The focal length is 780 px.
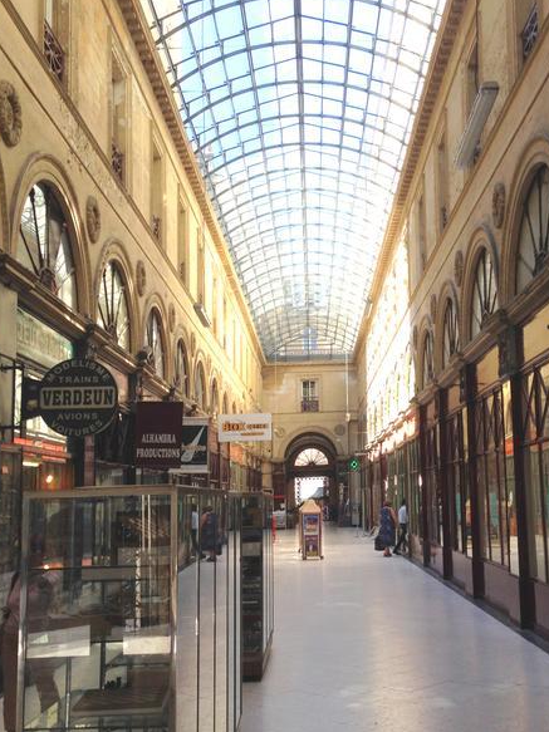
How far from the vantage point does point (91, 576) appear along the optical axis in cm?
360

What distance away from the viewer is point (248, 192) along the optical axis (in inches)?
1223

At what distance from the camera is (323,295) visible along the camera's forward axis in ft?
151

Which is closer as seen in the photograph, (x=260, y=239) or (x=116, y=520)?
(x=116, y=520)

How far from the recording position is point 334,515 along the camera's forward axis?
2062 inches

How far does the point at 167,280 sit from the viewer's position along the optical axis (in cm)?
1834

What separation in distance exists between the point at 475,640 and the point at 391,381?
61.3 feet

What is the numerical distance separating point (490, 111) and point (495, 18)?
60.6 inches

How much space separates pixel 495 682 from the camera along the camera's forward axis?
721 cm

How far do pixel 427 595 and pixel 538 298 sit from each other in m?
6.62

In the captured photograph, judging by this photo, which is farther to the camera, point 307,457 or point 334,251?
point 307,457

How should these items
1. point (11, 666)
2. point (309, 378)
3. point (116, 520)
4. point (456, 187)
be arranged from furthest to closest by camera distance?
point (309, 378), point (456, 187), point (11, 666), point (116, 520)

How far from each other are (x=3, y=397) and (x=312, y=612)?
6191 mm

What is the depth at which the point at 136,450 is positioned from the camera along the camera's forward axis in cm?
1247

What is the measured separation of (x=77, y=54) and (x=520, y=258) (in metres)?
6.99

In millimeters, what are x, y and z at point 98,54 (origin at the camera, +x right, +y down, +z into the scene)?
(-2855, -5063, 13070)

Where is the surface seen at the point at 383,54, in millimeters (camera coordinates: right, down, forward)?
(2890, -8204, 20893)

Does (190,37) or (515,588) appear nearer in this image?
(515,588)

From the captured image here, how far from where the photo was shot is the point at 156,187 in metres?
18.3

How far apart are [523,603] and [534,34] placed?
23.6 ft

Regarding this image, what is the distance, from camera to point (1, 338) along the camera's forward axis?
811cm

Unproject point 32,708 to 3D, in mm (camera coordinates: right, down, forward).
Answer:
(-1044, 1478, 3366)

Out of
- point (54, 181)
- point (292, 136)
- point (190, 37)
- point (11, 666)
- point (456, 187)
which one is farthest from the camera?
point (292, 136)
